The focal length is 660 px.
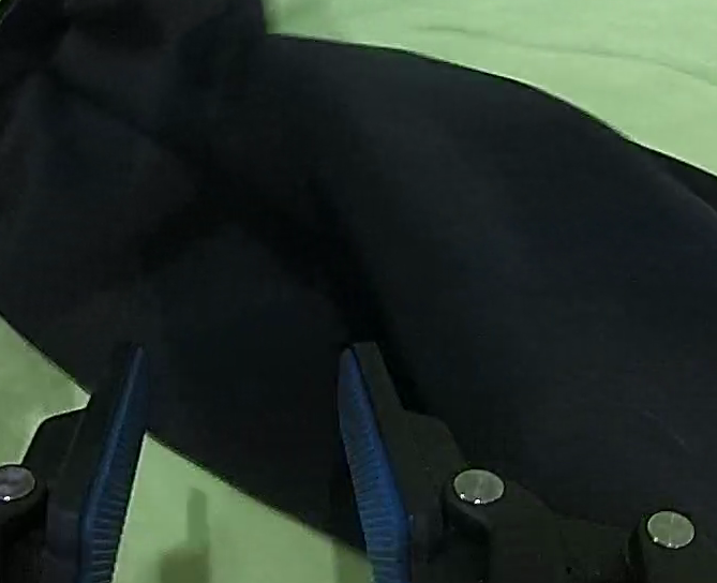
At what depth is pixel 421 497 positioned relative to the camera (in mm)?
84

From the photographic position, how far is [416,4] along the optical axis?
0.741 feet

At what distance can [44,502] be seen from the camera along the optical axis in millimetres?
75

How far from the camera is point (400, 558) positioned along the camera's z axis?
0.077m

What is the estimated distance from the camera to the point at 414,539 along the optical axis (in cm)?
7.7

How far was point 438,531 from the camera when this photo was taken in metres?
0.079

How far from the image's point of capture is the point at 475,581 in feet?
0.239

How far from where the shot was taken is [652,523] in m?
0.077

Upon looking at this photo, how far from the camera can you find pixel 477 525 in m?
0.078
